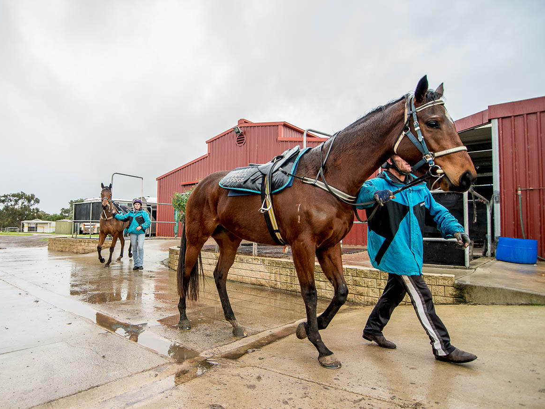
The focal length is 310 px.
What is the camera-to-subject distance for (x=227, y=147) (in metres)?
17.1

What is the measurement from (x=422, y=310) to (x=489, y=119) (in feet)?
22.9

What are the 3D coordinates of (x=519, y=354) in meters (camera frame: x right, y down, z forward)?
(1.98, 1.21, 2.59)

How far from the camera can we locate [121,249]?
33.3ft

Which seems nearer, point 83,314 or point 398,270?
point 398,270

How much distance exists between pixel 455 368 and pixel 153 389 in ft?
7.29

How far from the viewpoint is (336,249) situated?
9.36 ft

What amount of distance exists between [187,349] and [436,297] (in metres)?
3.29

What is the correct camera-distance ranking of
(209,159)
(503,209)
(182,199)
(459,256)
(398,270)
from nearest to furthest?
(398,270) < (459,256) < (503,209) < (182,199) < (209,159)

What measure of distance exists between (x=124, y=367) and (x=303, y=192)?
2.01 m

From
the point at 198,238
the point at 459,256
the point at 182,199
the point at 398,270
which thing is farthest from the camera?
the point at 182,199

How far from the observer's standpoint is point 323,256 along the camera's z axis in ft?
9.43

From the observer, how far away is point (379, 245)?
109 inches

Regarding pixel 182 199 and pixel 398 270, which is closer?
pixel 398 270

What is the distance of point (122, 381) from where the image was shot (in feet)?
7.23

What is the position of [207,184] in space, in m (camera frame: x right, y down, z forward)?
(-0.80, -0.24, 3.80)

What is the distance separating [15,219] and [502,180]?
84.6 m

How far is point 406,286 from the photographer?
8.60 ft

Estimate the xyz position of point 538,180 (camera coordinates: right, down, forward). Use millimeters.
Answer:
(5734, -516, 6970)

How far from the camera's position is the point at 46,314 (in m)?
3.90

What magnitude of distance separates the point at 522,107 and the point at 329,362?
771 cm

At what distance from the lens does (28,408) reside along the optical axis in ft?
6.14

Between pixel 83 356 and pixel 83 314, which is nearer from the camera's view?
pixel 83 356
